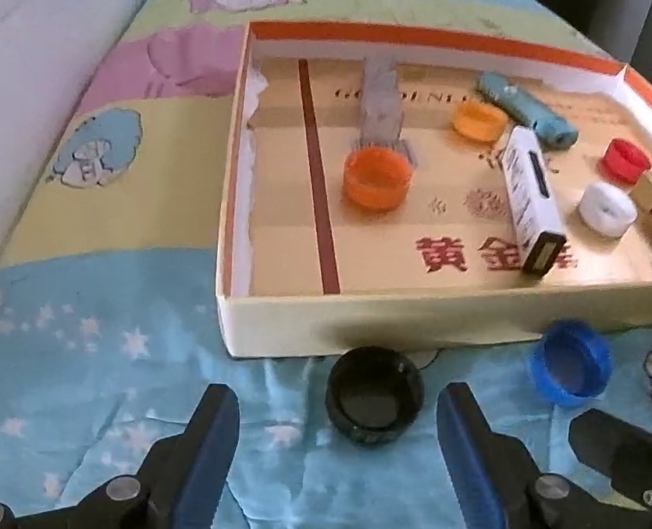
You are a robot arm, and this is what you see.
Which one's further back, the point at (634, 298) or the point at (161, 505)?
the point at (634, 298)

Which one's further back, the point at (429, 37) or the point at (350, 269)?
the point at (429, 37)

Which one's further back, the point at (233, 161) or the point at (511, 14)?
the point at (511, 14)

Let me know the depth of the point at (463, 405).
105 mm

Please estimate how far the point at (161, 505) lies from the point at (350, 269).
127 mm

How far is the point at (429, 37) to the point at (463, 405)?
276 mm

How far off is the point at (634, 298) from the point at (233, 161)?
165 mm

